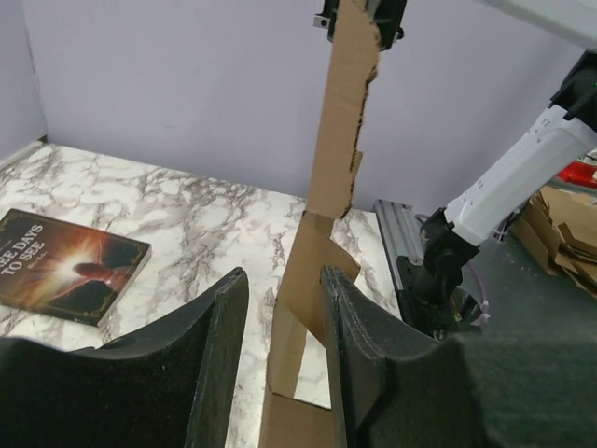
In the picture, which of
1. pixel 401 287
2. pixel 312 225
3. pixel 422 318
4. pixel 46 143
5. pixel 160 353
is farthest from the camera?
pixel 46 143

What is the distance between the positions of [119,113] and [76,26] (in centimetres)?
16.4

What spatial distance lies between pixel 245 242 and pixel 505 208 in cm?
40.0

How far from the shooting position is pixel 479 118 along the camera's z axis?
0.73 m

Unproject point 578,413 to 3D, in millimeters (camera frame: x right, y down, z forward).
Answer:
(23, 15, 30)

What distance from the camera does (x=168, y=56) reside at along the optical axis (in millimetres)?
691

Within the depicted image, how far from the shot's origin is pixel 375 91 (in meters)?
0.71

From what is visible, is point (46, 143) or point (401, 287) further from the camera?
point (46, 143)

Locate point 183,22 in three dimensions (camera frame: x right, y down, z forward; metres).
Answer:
(-0.216, -0.374, 0.658)

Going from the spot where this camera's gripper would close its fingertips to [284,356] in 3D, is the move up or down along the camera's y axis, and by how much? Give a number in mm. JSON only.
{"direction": "down", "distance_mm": 39}

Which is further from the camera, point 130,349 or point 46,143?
point 46,143

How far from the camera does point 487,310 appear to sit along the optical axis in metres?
0.62

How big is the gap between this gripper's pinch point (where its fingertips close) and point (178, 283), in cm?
41.3

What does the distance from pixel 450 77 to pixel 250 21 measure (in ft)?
1.26

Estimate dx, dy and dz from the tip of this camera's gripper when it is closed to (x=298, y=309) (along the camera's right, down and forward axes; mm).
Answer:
(6, 18, 15)

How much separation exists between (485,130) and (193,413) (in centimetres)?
81.9

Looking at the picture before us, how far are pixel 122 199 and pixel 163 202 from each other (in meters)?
0.07

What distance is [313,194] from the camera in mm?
156

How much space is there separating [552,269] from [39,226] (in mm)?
933

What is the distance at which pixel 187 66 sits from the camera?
70.0cm

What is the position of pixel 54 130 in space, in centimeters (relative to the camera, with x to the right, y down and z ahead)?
(-53.5, -21.3, 78.1)

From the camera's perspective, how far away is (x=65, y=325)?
0.42 meters

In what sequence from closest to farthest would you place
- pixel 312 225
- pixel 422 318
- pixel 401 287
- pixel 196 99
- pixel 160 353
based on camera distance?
pixel 160 353 < pixel 312 225 < pixel 422 318 < pixel 401 287 < pixel 196 99

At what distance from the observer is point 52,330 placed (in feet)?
1.37

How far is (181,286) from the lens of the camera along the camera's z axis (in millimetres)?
517

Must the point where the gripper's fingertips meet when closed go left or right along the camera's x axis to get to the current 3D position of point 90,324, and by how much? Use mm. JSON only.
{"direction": "left", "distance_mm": 243}
